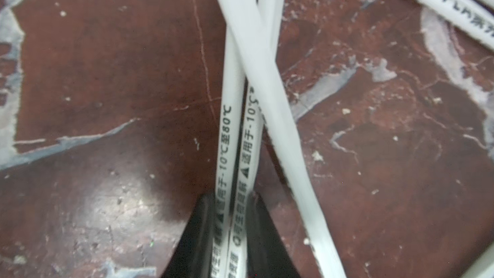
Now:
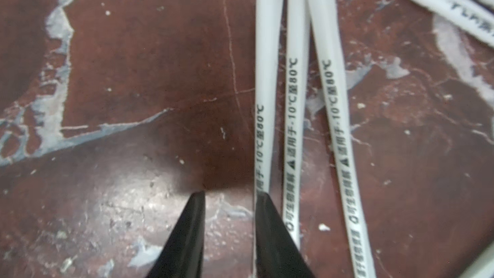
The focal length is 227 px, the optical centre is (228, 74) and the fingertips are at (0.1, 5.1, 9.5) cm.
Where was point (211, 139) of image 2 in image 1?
[184, 151]
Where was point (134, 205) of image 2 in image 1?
[101, 225]
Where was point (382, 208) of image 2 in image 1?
[370, 219]
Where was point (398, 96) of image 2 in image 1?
[385, 100]
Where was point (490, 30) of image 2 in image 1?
[483, 26]
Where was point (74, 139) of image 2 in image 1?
[29, 154]
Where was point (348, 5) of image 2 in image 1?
[330, 3]
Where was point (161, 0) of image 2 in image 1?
out of view
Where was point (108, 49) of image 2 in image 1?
[64, 54]
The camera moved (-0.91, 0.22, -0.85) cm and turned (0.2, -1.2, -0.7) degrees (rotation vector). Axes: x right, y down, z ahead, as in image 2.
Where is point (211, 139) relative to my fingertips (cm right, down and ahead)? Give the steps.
Match in image 1: (184, 151)
Lens distortion: small
Without the rotation = (184, 151) rotated by (-0.2, 1.2, 0.7) degrees = (188, 151)
Shift in x = 188 - 211 = -23 px
Pixels from centre = 188 - 228 = -40 px
Depth = (focal length * move right - pixels from centre * move ahead) / shift = (227 * (-0.91) - (-40) * (-0.85)) / (-23) = (-206.57 - 34) / (-23) = -240.57 / (-23) = 10.5 cm
Right of the camera ≈ -0.8 cm
Down from the camera ≈ 2.8 cm
Offset = (right, down, depth) - fingertips = (-0.8, 2.8, 10.5) - (0.1, 5.1, 9.5) = (-0.9, -2.3, 1.0) cm
Is that point where the fingertips would close? no
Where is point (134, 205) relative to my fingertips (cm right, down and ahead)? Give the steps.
Match in image 1: (101, 225)
Lens distortion: small
Without the rotation = (101, 225) rotated by (-0.2, 1.2, 0.7) degrees = (105, 223)
Shift in x = 105 - 134 = -29 px
Pixels from centre = 105 - 228 = -123 px
Depth = (focal length * move right - pixels from centre * move ahead) / shift = (227 * (-0.91) - (-123) * (-0.85)) / (-29) = (-206.57 - 104.55) / (-29) = -311.12 / (-29) = 10.7 cm
Right of the camera ≈ -4.5 cm
Down from the camera ≈ 5.7 cm
Offset = (right, down, depth) - fingertips = (-4.5, 5.7, 10.7) - (0.1, 5.1, 9.5) = (-4.6, 0.6, 1.2) cm
Is that point where the fingertips would close? maybe
